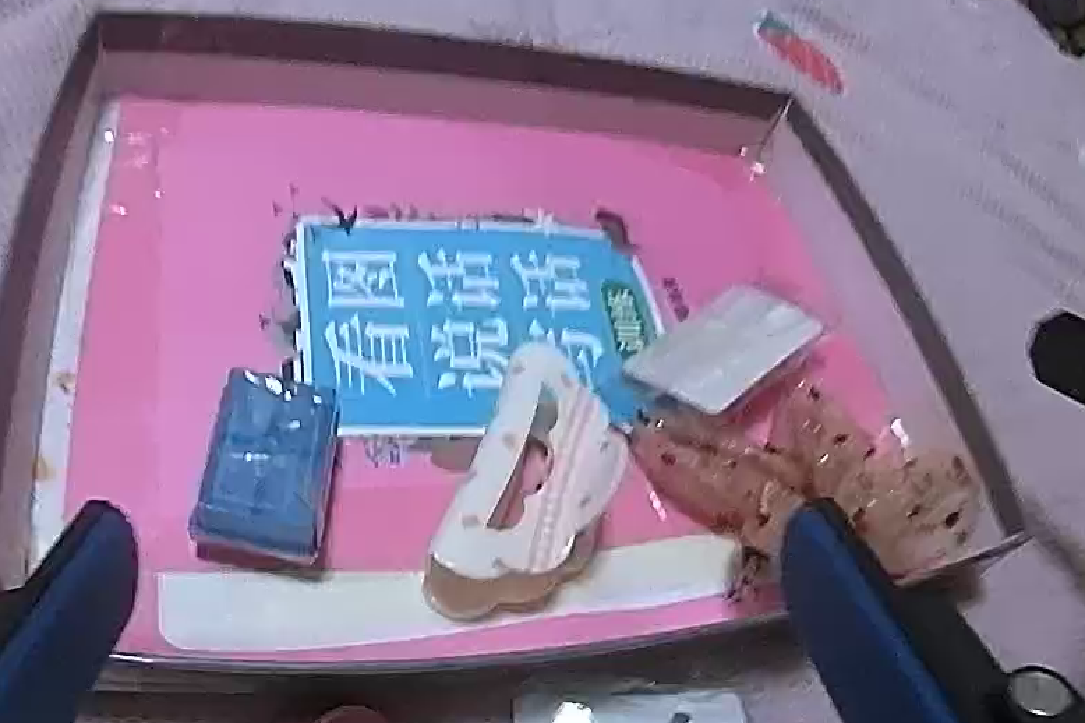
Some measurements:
To pick up the blue box located at column 265, row 464, how wide is it across? [centimetres]
3.1
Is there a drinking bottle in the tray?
No, there isn't.
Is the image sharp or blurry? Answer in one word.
Blurry
How big is the blue box located at column 265, row 464 along its longest side? [centimetres]
4.8
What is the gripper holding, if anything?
The gripper is open and isn't holding anything.
What is the distance between the camera and the thing located at column 718, row 346? [centimetres]
27.3
